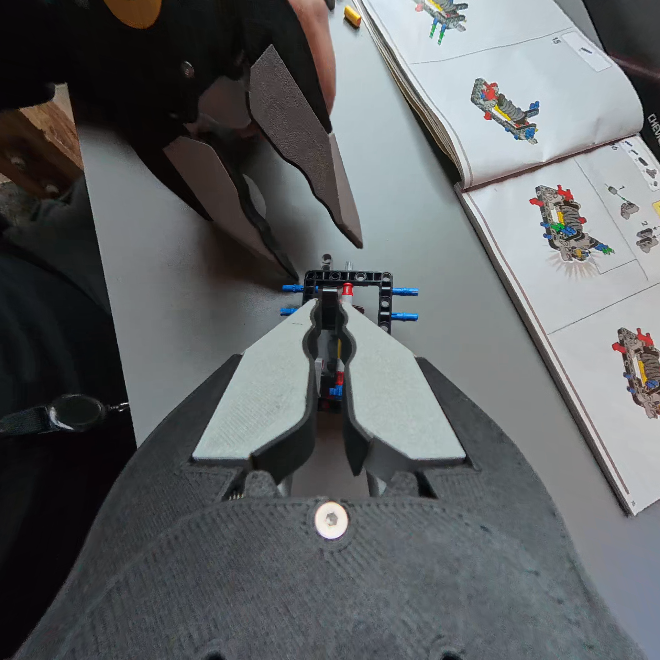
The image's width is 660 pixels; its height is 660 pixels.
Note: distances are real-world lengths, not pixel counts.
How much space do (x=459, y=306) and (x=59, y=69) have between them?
0.354 metres

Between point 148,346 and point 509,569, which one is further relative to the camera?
point 148,346

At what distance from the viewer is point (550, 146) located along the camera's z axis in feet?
0.772

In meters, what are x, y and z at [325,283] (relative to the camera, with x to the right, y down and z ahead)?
(-0.003, -0.030, 0.177)

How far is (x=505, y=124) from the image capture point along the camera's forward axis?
237 millimetres

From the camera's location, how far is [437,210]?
22.6 centimetres

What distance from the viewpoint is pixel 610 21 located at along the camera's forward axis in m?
0.269

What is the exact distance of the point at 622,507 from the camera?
7.69 inches

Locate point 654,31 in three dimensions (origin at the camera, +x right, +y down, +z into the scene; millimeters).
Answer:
(283, -261, 242)

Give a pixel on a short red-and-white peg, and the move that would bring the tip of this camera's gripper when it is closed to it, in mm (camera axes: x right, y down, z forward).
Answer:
(347, 290), offset (11, -11, 19)

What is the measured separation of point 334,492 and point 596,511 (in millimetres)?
184

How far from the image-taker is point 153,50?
11.9 centimetres

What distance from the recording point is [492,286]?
0.715 ft

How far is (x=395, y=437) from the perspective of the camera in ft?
0.226

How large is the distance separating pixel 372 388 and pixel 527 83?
337mm

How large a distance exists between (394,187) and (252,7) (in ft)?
0.464

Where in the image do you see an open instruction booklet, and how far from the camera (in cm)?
[535,125], 24.0 cm

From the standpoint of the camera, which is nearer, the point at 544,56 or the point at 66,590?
the point at 66,590

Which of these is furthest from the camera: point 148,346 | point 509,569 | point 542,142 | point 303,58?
point 542,142
